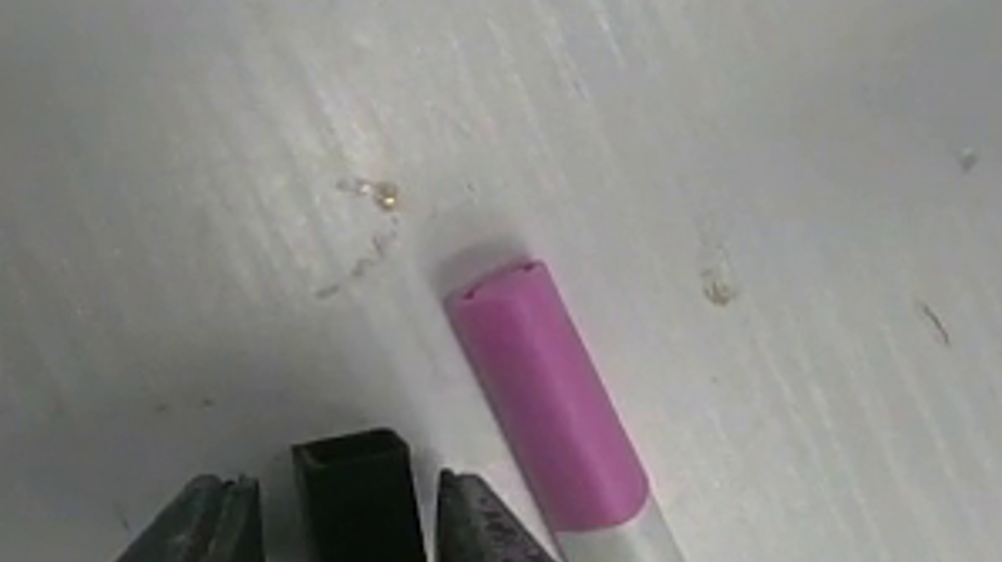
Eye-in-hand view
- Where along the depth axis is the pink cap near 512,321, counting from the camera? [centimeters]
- Close to 14.8cm.
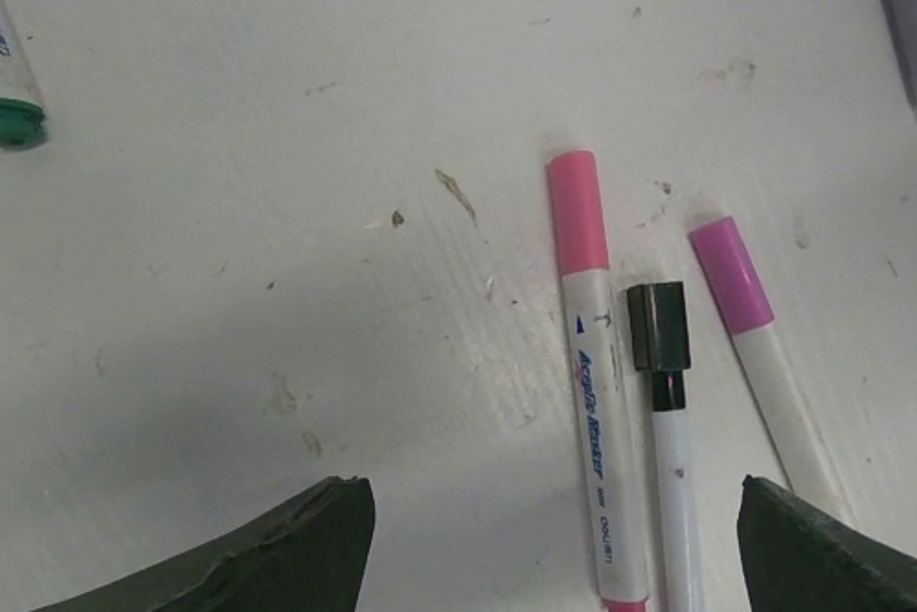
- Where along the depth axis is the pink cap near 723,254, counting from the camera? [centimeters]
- Close to 19.2cm.
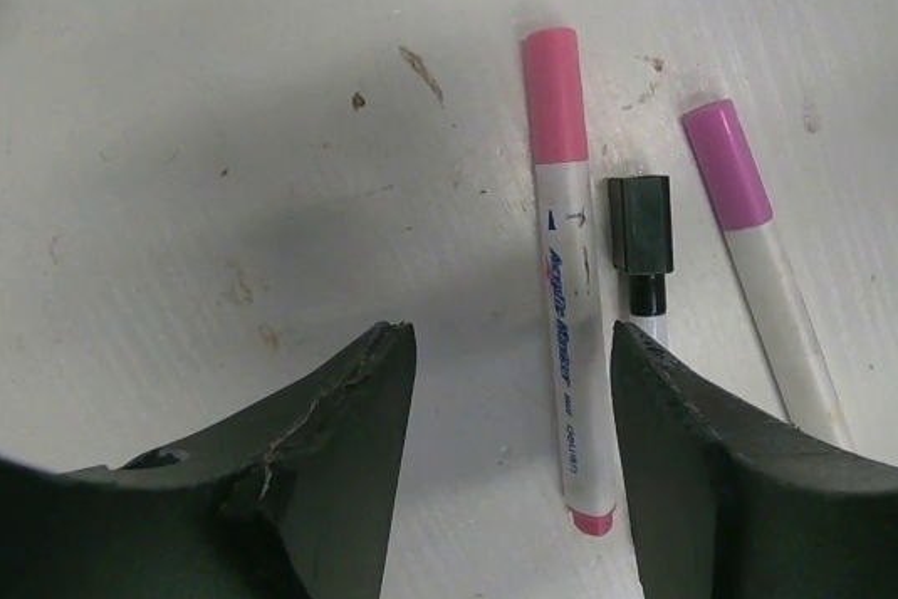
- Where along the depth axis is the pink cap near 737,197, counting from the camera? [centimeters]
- Close to 15.8cm.
